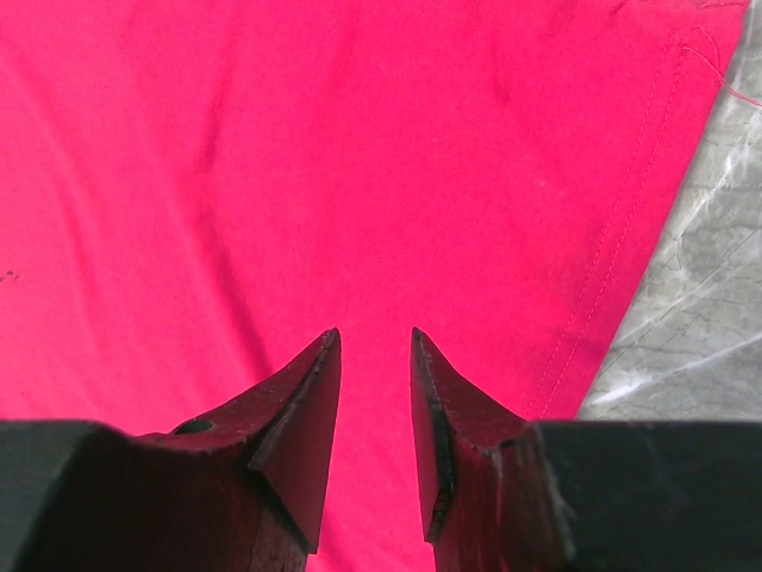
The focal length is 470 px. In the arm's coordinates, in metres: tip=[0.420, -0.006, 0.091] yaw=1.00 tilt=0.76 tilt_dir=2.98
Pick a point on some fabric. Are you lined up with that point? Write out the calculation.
Fabric: at (236, 179)
Going straight down, the gripper lands at: (438, 293)
Error right in the image ≈ -0.110 m
Error up in the image ≈ 0.053 m
Image right, in the arm's axes = (cos(yaw), sin(yaw)) = (cos(1.00), sin(1.00)) = (0.540, 0.841)
Image up, in the arm's axes = (-sin(yaw), cos(yaw)) = (-0.841, 0.540)
Move = error right · image right + error up · image up = -0.110 · (0.540, 0.841) + 0.053 · (-0.841, 0.540) = (-0.104, -0.064) m
Target = tip + move = (0.420, -0.006) + (-0.104, -0.064) = (0.316, -0.070) m
Length of the move = √((-0.104)² + (-0.064)²) = 0.122 m
Lined up (within 0.02 m)? 0.122 ≥ 0.02, so no
